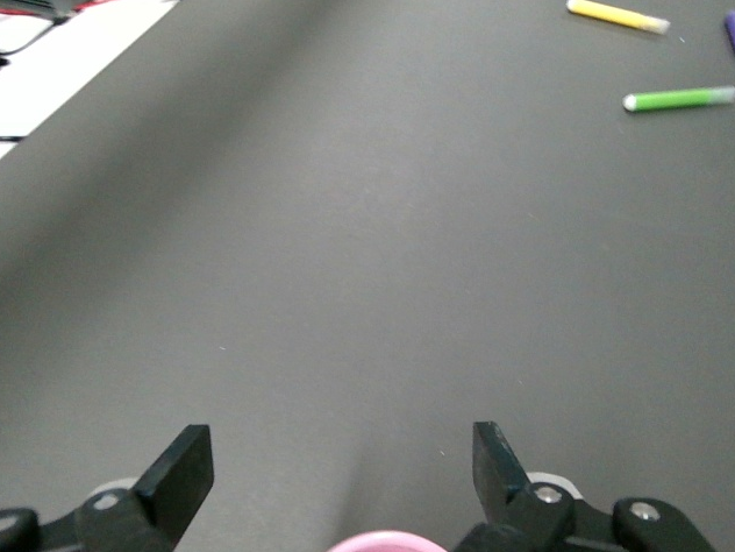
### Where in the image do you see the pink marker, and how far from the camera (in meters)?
Pink marker not found.

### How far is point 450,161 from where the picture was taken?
0.461 m.

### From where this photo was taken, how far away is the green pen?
0.508 m.

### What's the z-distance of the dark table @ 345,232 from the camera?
0.407 m.

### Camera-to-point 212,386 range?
0.327 m.

